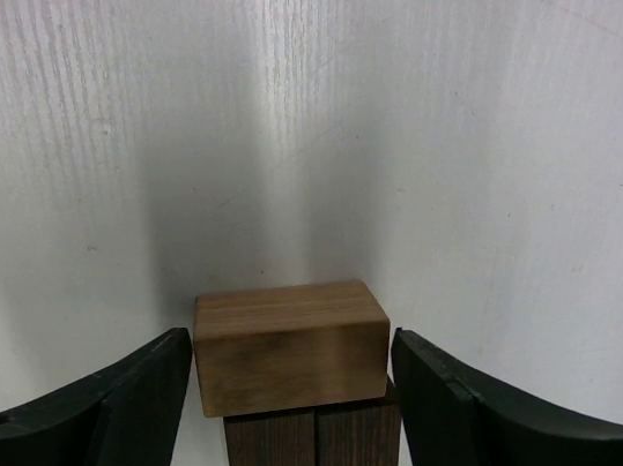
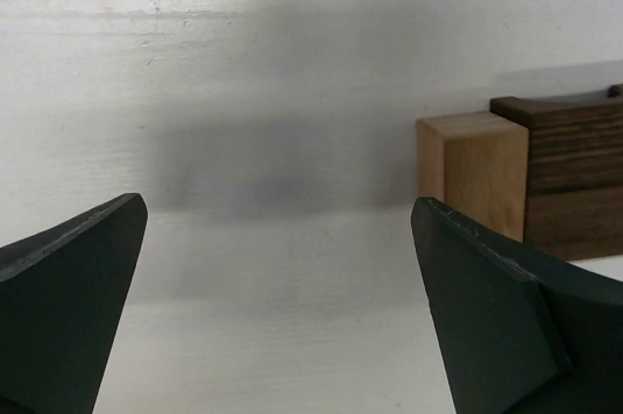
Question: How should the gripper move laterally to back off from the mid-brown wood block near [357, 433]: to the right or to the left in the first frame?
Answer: Left

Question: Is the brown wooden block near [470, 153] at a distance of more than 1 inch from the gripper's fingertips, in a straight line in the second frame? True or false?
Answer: True

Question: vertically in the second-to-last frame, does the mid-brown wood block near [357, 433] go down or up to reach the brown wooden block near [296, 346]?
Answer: Up

